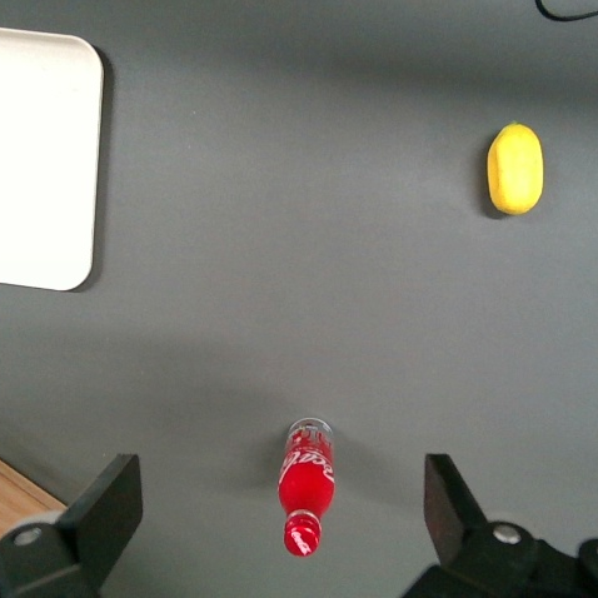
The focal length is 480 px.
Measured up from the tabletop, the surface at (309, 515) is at 16.1 centimetres.
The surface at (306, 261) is 0.0 centimetres above the tabletop.
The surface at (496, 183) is 3.1 centimetres above the tabletop.
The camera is 52.1 centimetres above the tabletop.
